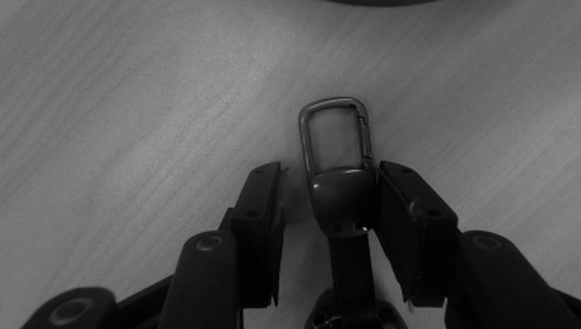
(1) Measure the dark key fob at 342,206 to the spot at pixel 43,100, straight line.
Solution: Approx. 9.7 cm.
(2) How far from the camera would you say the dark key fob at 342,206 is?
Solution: Approx. 8.7 cm.
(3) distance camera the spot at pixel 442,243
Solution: Approx. 6.6 cm.
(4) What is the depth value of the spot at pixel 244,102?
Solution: Approx. 10.4 cm.
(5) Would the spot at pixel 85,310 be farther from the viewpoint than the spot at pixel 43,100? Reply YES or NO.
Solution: NO.
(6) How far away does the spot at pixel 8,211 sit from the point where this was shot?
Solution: Approx. 11.0 cm.
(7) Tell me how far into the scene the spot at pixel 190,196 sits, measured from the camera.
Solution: Approx. 10.9 cm.
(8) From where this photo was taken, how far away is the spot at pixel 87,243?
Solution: Approx. 11.2 cm.
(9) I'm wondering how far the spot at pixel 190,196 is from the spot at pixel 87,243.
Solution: Approx. 3.9 cm.
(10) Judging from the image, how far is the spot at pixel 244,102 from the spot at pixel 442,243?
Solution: Approx. 6.9 cm.
